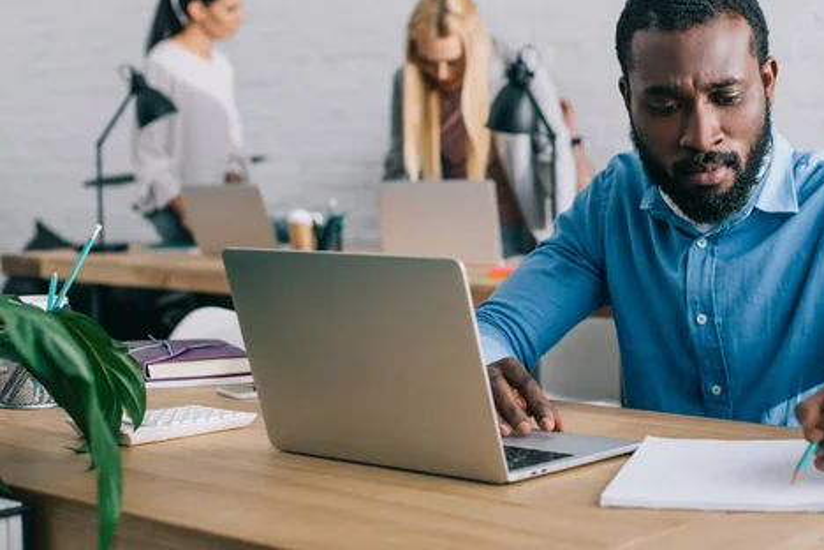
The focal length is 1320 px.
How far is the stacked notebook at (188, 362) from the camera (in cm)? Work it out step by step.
Endpoints: (137, 362), (249, 360)
Real size ≈ 15.2 cm
Size in the image = √((249 - 137)² + (362 - 360)²) = 112 px
Depth = focal length × real size / size in the image = 1320 × 15.2 / 112 = 179.1 cm
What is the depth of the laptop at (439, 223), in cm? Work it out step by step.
Endpoints: (378, 223), (500, 224)
Real size ≈ 30.1 cm
Size in the image = √((500 - 378)² + (224 - 223)²) = 122 px
Depth = focal length × real size / size in the image = 1320 × 30.1 / 122 = 325.7 cm
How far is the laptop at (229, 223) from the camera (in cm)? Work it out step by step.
Endpoints: (186, 219), (272, 219)
Real size ≈ 24.6 cm
Size in the image = 272 - 186 = 86 px
Depth = focal length × real size / size in the image = 1320 × 24.6 / 86 = 377.6 cm
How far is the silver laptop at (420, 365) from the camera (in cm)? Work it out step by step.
Endpoints: (261, 417), (634, 441)
Real size ≈ 33.9 cm
Size in the image = √((634 - 261)² + (441 - 417)²) = 374 px
Depth = focal length × real size / size in the image = 1320 × 33.9 / 374 = 119.6 cm
